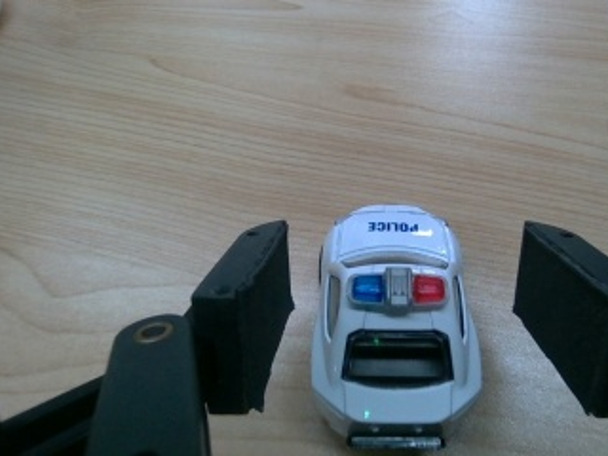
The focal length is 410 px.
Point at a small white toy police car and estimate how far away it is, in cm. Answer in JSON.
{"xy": [394, 337], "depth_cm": 9.0}
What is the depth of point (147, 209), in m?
0.146
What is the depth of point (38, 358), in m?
0.120
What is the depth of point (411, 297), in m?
0.087
